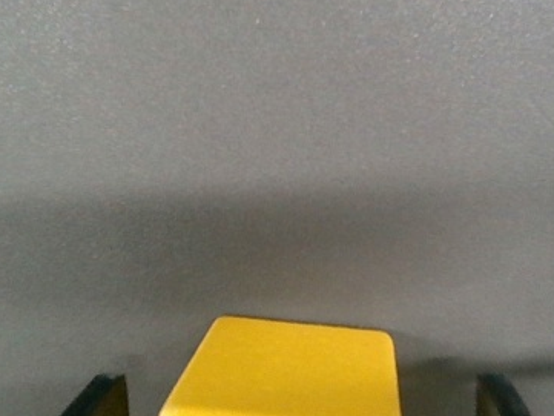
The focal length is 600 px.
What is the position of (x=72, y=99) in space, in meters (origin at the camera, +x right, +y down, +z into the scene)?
(-0.053, -0.029, 0.160)

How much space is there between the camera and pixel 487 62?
0.475 ft

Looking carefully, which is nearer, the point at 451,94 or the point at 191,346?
the point at 451,94

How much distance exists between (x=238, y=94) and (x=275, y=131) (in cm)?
1.3

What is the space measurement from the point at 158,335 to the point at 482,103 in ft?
0.354

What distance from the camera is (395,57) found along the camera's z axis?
148 mm

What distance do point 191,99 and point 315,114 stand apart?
33 millimetres

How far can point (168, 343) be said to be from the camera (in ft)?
0.560

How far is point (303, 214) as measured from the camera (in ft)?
0.520

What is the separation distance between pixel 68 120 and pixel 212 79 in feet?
0.133

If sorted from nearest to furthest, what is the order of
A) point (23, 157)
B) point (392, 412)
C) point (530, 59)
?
point (392, 412)
point (530, 59)
point (23, 157)

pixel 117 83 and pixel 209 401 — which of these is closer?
pixel 209 401

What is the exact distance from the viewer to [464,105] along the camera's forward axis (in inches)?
5.81

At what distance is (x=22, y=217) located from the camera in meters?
0.169

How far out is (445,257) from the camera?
15.6cm

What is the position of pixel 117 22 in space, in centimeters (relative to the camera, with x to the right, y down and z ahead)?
(-4.1, -4.8, 15.5)

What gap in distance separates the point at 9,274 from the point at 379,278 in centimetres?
10.3

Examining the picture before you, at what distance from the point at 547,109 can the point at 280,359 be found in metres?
0.091

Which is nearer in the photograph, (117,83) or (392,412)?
(392,412)

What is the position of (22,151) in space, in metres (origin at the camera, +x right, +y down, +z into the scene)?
(-0.068, -0.015, 0.165)

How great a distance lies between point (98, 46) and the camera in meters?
0.157

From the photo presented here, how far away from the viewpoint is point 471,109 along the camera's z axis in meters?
0.148

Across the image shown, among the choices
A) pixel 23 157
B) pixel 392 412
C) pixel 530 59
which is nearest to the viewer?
pixel 392 412
